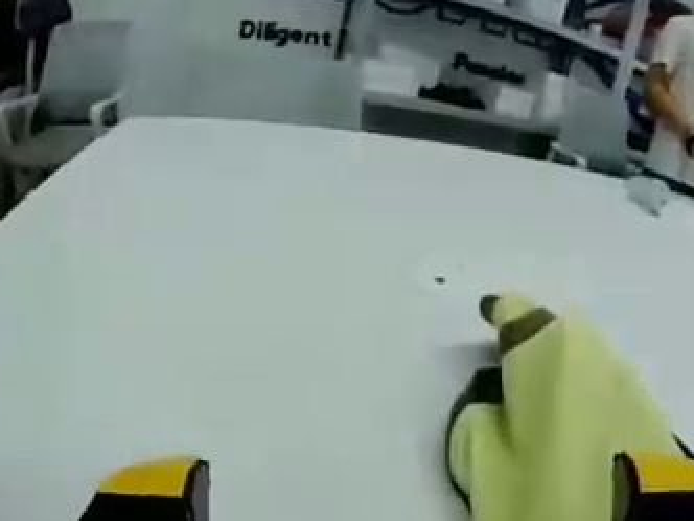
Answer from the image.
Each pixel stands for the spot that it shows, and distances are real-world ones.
The straight-line distance between the point at x=99, y=204 and the point at x=488, y=509 is 48.7 centimeters.
The vector from the point at x=548, y=15 to the point at x=126, y=153 has a length of 216.6 centimeters.
The depth of the point at x=55, y=59 is 160.0 centimeters.
